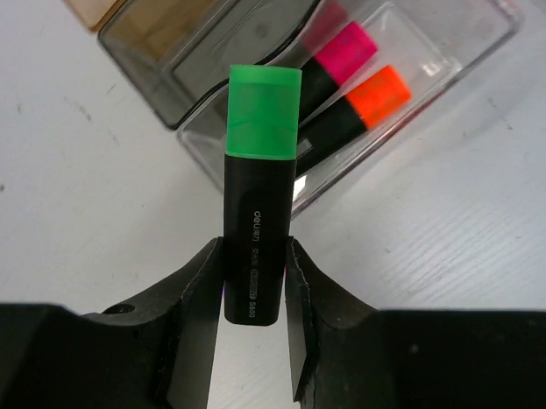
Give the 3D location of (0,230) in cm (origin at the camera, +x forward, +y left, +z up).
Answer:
(31.1, 25.2, -2.4)

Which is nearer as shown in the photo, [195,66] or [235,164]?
[235,164]

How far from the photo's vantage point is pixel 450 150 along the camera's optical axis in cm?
21.9

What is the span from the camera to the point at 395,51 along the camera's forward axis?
0.736 feet

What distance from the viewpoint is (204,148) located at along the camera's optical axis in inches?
8.36

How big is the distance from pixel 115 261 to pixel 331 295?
245 mm

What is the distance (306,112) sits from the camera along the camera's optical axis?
0.738 feet

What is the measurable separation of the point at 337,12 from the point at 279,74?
0.138 meters

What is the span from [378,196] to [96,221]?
8.89 inches

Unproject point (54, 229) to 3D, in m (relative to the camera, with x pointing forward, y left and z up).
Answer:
(0.296, 0.191, -0.022)

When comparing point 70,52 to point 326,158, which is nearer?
point 326,158

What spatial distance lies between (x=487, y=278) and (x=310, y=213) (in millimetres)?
120

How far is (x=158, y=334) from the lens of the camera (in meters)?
0.055

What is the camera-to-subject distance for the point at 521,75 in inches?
8.20

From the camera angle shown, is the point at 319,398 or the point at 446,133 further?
the point at 446,133

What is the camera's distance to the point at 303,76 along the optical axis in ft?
0.722

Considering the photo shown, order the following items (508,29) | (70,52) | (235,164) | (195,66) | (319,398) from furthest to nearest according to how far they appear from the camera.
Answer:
(70,52), (195,66), (508,29), (235,164), (319,398)

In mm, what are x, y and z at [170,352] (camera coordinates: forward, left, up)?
(63, 19, -27)

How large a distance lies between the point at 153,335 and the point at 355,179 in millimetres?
199

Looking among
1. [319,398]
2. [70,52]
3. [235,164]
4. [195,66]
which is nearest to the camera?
[319,398]

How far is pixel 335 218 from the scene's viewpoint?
0.781 feet

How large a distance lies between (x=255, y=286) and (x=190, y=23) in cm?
20.3

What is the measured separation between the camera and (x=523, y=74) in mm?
208
